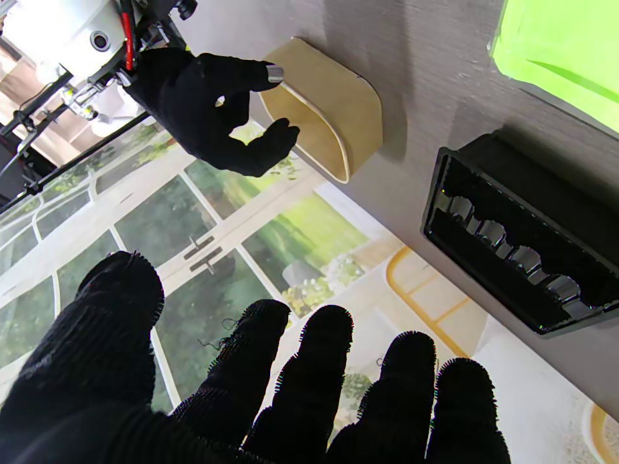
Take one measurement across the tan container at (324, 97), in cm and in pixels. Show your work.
True size ≈ 15.7 cm
Opposite edges: (268, 54), (373, 152)
Size in pixels = √((373 - 268)² + (152 - 54)²) = 144 px
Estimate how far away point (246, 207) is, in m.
0.692
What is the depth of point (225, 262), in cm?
63.4
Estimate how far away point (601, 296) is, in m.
0.218
